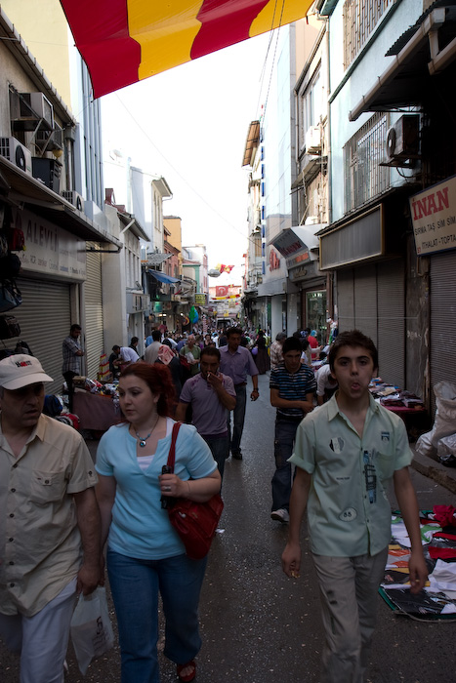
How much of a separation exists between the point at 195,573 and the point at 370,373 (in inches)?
51.9

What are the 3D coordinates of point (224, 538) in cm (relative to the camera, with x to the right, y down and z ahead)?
(-4, 182, 489)

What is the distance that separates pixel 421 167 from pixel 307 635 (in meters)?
7.63

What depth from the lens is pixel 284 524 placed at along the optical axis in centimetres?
510

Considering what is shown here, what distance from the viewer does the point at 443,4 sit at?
573cm

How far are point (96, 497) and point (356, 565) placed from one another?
1.29 meters

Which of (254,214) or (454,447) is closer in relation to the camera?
(454,447)

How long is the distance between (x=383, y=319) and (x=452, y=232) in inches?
161

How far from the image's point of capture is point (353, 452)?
8.14 ft

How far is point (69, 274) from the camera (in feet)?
43.4

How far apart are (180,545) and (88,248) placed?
15.1m

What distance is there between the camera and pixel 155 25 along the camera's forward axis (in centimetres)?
625

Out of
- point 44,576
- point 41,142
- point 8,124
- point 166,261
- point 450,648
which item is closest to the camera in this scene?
point 44,576

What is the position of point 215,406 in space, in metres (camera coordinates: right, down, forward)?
(-0.12, 0.62, 5.03)

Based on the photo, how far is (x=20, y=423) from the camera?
2395mm

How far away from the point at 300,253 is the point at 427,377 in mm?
11307

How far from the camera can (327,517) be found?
249cm

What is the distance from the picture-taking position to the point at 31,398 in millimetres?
2408

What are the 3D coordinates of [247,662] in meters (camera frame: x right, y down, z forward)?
(0.11, 1.88, 3.09)

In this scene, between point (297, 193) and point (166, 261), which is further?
point (166, 261)

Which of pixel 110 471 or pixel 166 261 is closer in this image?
pixel 110 471

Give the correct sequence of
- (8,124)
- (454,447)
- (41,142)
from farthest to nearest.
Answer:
1. (41,142)
2. (8,124)
3. (454,447)

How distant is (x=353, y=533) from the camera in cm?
246
